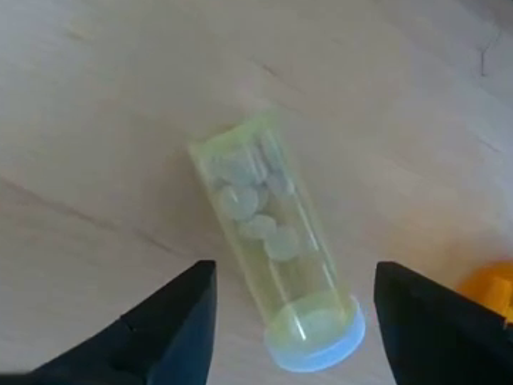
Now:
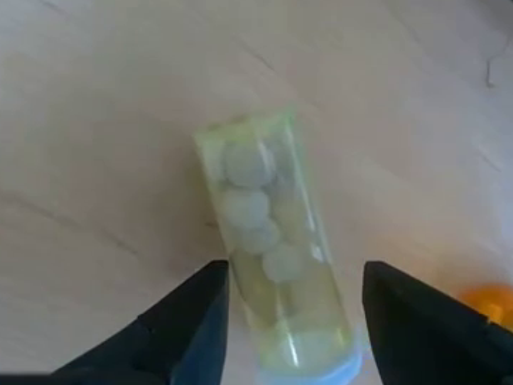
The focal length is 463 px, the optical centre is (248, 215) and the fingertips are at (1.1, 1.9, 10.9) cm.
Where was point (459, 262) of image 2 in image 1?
[466, 240]
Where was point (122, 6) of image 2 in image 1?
[135, 31]
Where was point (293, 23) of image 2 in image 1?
[290, 33]
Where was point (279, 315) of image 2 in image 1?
[283, 300]
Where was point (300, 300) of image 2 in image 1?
[302, 285]
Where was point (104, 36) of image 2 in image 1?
[120, 58]
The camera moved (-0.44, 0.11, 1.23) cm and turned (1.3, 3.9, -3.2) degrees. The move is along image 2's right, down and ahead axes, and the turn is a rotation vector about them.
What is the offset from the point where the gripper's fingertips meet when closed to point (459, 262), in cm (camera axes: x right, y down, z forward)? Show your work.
Same point in image 1: (466, 240)
Lens distortion: small
Without the rotation = (466, 240) rotated by (-1.3, -3.9, 3.2) degrees = (427, 261)
Shift in x = 427 - 459 = -32 px
Pixels from centre = 427 - 248 = 179 px
Depth = (focal length · move right - pixels from centre · move ahead) / shift = (463 · (-0.44) - 179 · 1.23) / (-32) = (-203.72 - 220.17) / (-32) = -423.89 / (-32) = 13.2 cm
Right of the camera = (x - centre x) · depth / focal length = (459 - 248) · 13.2 / 463 = 6.0 cm
Down from the camera = (y - centre y) · depth / focal length = (262 - 215) · 13.2 / 463 = 1.3 cm
From the fingertips = (right, down, depth) - fingertips = (6.0, 1.3, 13.2) - (1.1, 1.9, 10.9) = (4.9, -0.6, 2.3) cm
If I closed now, would that point be between the fingertips? no
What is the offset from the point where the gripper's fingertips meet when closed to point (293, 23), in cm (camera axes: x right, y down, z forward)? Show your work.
Same point in image 1: (290, 33)
Lens distortion: small
Without the rotation = (290, 33) rotated by (-1.3, -3.9, 3.2) degrees = (268, 48)
Shift in x = 268 - 293 = -25 px
Pixels from centre = 268 - 248 = 20 px
Depth = (focal length · move right - pixels from centre · move ahead) / shift = (463 · (-0.44) - 20 · 1.23) / (-25) = (-203.72 - 24.6) / (-25) = -228.32 / (-25) = 9.1 cm
Right of the camera = (x - centre x) · depth / focal length = (293 - 248) · 9.1 / 463 = 0.9 cm
Down from the camera = (y - centre y) · depth / focal length = (23 - 215) · 9.1 / 463 = -3.8 cm
From the fingertips = (right, down, depth) - fingertips = (0.9, -3.8, 9.1) - (1.1, 1.9, 10.9) = (-0.2, -5.7, -1.8) cm
If I closed now, would that point be between the fingertips? no
